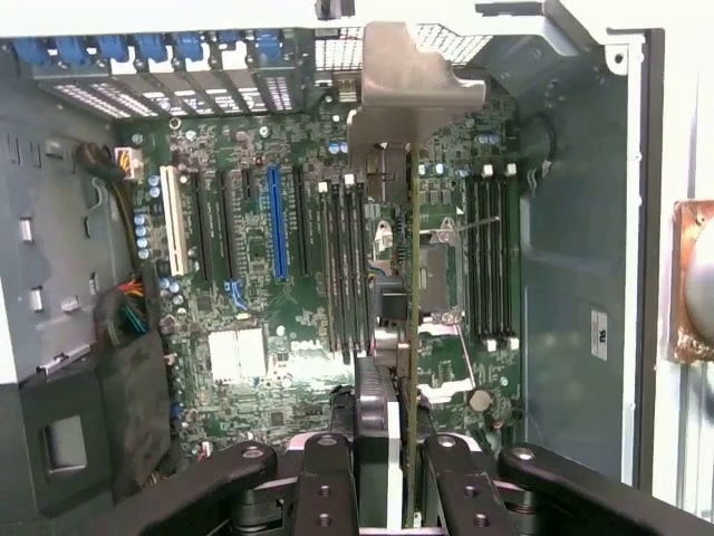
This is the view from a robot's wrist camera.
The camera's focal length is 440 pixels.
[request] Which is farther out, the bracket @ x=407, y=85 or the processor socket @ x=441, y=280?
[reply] the processor socket
